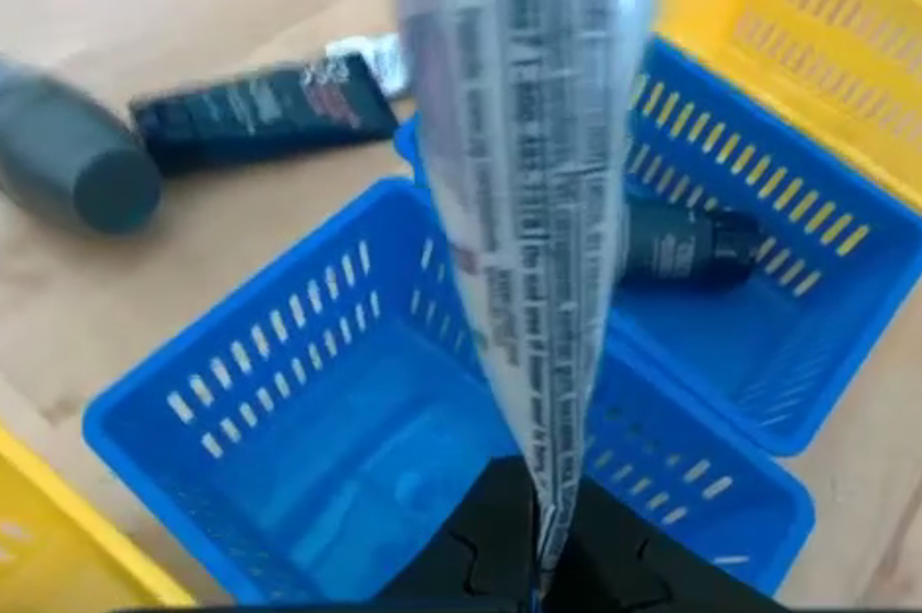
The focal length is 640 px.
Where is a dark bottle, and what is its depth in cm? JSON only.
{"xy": [691, 246], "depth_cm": 24.0}
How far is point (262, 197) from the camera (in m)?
0.256
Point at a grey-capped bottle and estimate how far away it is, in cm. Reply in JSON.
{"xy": [54, 148], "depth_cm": 20.3}
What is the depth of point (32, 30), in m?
0.279
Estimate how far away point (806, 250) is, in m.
0.246
